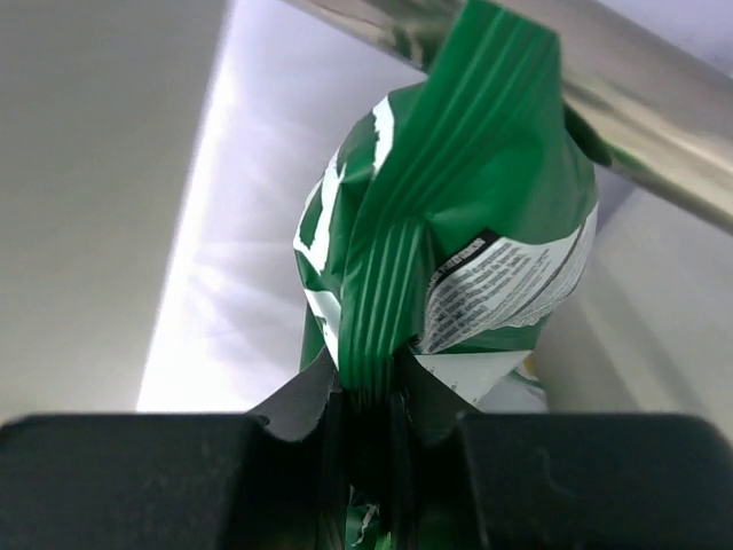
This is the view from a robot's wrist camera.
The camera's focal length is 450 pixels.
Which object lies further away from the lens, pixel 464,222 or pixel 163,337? pixel 163,337
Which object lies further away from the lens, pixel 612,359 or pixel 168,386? pixel 168,386
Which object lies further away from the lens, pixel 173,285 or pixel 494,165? pixel 173,285
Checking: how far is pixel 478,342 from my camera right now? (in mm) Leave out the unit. 143
